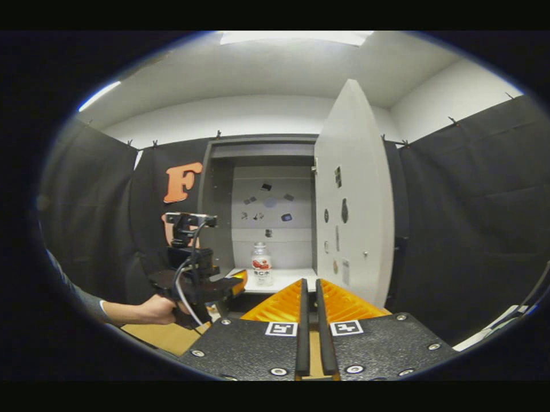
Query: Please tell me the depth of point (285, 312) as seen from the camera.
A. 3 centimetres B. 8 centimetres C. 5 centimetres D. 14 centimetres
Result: B
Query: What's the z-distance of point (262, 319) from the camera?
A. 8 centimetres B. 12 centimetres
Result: A
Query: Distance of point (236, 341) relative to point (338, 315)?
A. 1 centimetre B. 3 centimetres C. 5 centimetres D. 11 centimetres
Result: C
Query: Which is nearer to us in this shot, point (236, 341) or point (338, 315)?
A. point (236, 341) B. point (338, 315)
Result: A
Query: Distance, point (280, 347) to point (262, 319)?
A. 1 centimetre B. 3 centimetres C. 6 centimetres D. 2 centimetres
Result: B
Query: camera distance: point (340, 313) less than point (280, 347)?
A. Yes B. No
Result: B
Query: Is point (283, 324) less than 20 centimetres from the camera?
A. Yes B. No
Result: A
